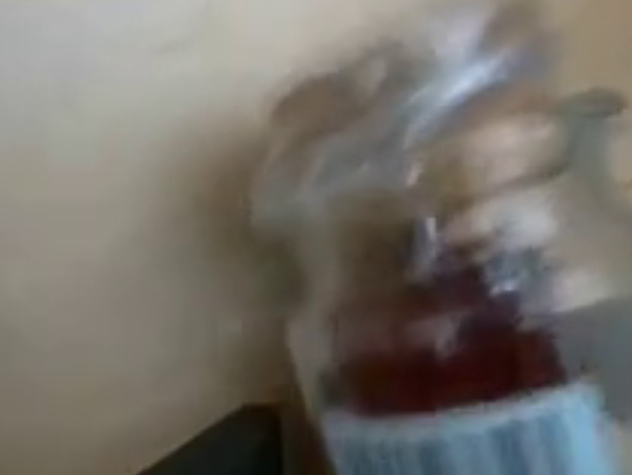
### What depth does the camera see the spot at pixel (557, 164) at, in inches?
3.5in.

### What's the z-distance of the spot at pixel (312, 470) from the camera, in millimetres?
117mm.

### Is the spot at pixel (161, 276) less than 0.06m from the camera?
No.

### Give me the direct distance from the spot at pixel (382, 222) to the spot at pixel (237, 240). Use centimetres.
3.1cm.

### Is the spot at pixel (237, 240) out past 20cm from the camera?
No.

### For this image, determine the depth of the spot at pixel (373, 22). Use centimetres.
12.4cm.

